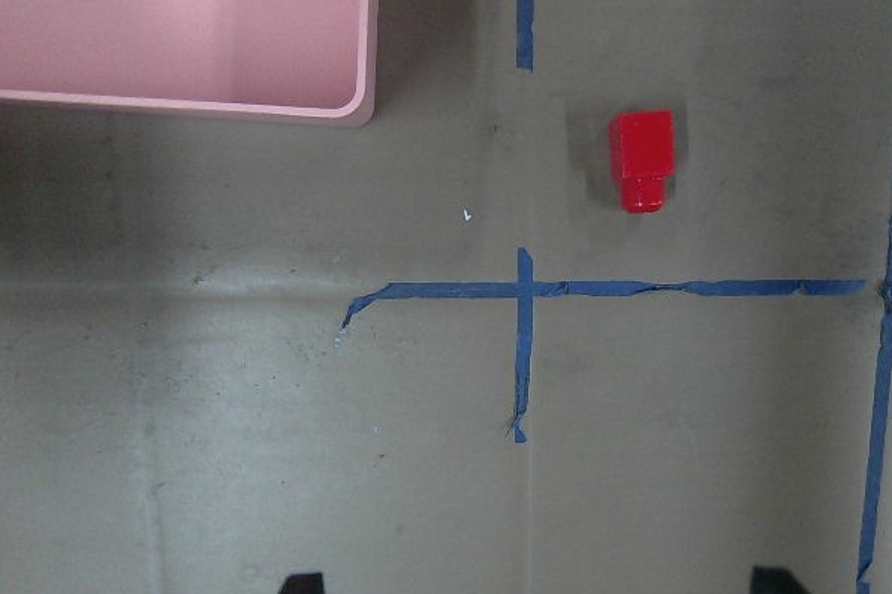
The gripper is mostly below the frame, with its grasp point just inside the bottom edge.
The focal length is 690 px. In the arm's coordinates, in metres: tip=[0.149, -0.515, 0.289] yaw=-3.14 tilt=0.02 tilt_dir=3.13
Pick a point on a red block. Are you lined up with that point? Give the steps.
Red block: at (644, 136)
Going straight down, the gripper lands at: (495, 381)
Error right in the image ≈ 0.087 m
Error up in the image ≈ 0.150 m
Image right, in the arm's axes = (cos(yaw), sin(yaw)) = (cos(-3.14), sin(-3.14)) = (-1.000, -0.002)
Image up, in the arm's axes = (-sin(yaw), cos(yaw)) = (0.002, -1.000)
Move = error right × image right + error up × image up = 0.087 × (-1.000, -0.002) + 0.150 × (0.002, -1.000) = (-0.087, -0.150) m
Goal = tip + move = (0.149, -0.515) + (-0.087, -0.150) = (0.062, -0.665) m
Length of the move = √((-0.087)² + (-0.150)²) = 0.173 m
Lined up (within 0.02 m)? 0.173 ≥ 0.02, so no
